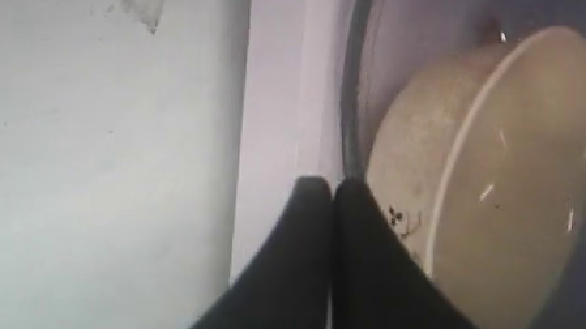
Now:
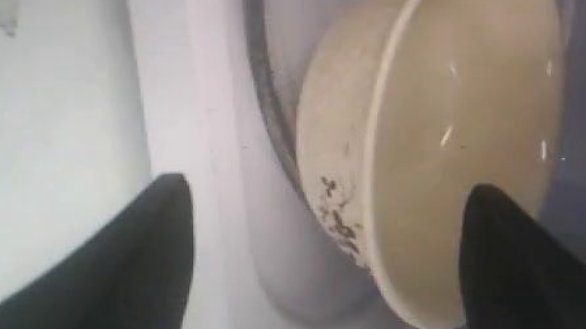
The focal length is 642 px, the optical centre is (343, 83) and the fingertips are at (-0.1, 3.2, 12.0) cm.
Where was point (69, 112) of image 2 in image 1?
[180, 105]
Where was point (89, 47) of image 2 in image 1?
[206, 53]
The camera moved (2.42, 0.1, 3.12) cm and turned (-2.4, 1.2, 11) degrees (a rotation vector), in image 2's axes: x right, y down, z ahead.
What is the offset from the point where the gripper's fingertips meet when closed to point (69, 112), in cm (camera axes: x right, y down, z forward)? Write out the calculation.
In image 1: (180, 105)
Lens distortion: small
Without the rotation = (180, 105) rotated by (2.4, -1.2, -11) degrees = (171, 110)
Disparity in x = 171 − 69 = 102 px
Pixels from centre = 171 − 343 = -172 px
Depth = (focal length × move right − pixels from centre × move ahead) / disparity = (642 × 2.42 − (-172) × 3.12) / 102 = (1553.64 − (-536.64)) / 102 = 2090.28 / 102 = 20.5 cm
Right of the camera = (x − centre x) × depth / focal length = (69 − 343) × 20.5 / 642 = -8.7 cm
Down from the camera = (y − centre y) × depth / focal length = (112 − 83) × 20.5 / 642 = 0.9 cm
Offset = (right, down, depth) − fingertips = (-8.7, 0.9, 20.5) − (-0.1, 3.2, 12.0) = (-8.6, -2.3, 8.5) cm
Would closing now pinch that exact spot? no
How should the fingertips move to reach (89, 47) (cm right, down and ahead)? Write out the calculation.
In image 1: (206, 53)
Lens distortion: small
Without the rotation = (206, 53) rotated by (2.4, -1.2, -11) degrees = (186, 54)
Disparity in x = 186 − 89 = 97 px
Pixels from centre = 186 − 343 = -157 px
Depth = (focal length × move right − pixels from centre × move ahead) / disparity = (642 × 2.42 − (-157) × 3.12) / 97 = (1553.64 − (-489.84)) / 97 = 2043.48 / 97 = 21.1 cm
Right of the camera = (x − centre x) × depth / focal length = (89 − 343) × 21.1 / 642 = -8.3 cm
Down from the camera = (y − centre y) × depth / focal length = (47 − 83) × 21.1 / 642 = -1.2 cm
Offset = (right, down, depth) − fingertips = (-8.3, -1.2, 21.1) − (-0.1, 3.2, 12.0) = (-8.2, -4.4, 9.1) cm
Would closing now pinch that exact spot? no
